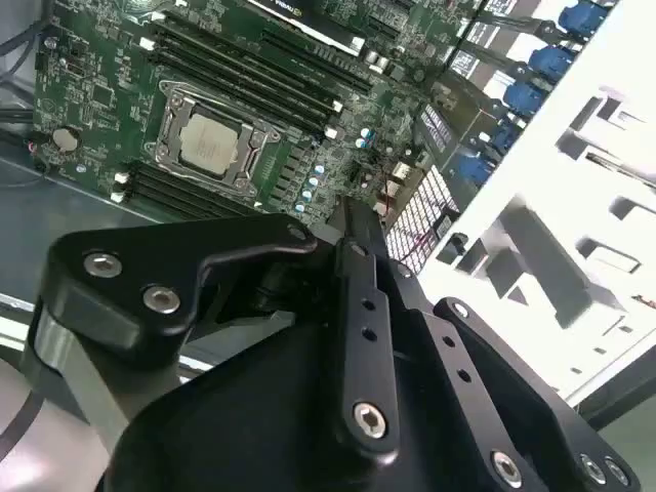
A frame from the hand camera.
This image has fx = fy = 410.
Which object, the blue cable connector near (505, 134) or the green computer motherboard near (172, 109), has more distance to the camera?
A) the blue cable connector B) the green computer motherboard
B) the green computer motherboard

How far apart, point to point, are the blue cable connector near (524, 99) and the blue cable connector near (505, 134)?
0.02 metres

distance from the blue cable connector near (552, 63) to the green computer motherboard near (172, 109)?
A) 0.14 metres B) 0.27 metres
B) 0.27 metres

